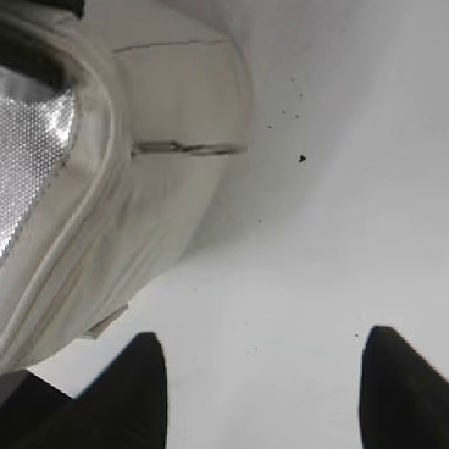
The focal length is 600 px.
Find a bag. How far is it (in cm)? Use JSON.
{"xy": [56, 148], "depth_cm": 16.5}
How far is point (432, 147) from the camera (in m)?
0.244
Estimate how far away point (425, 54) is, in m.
0.236
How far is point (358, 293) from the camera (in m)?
0.271
